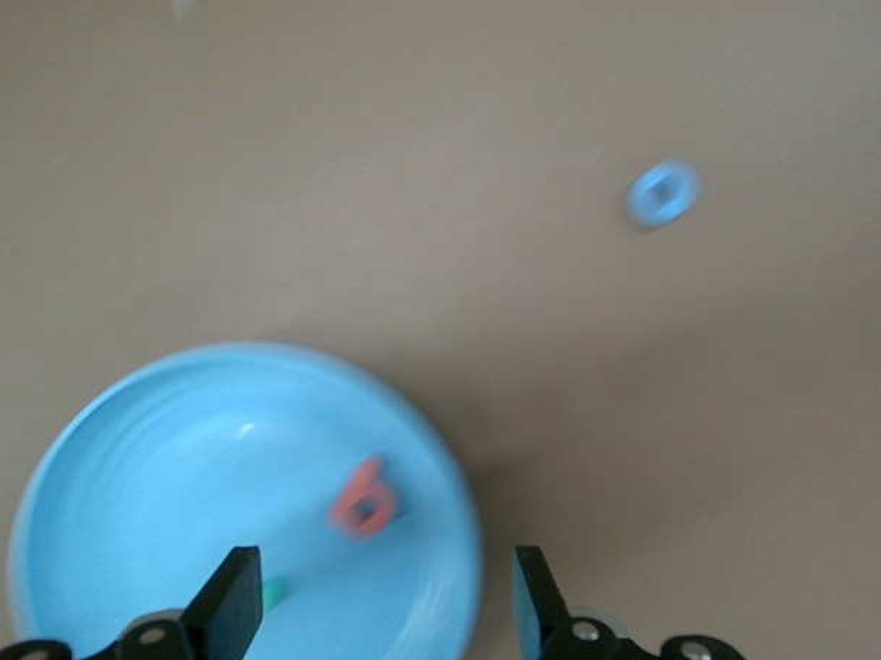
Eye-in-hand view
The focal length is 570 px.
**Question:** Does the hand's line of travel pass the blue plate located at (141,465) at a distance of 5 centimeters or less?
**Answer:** no

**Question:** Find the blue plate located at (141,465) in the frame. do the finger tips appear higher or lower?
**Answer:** The finger tips are lower in the frame.

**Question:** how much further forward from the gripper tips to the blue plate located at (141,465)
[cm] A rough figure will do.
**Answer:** About 9 centimeters, forward only.

